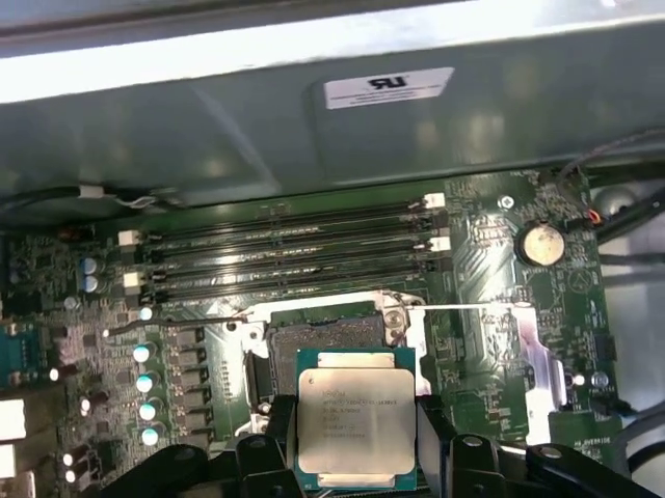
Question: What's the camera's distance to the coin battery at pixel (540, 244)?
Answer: about 203 mm

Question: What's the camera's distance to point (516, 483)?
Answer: about 100 mm

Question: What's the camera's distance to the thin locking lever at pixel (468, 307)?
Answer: about 208 mm

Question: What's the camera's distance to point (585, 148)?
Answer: about 191 mm

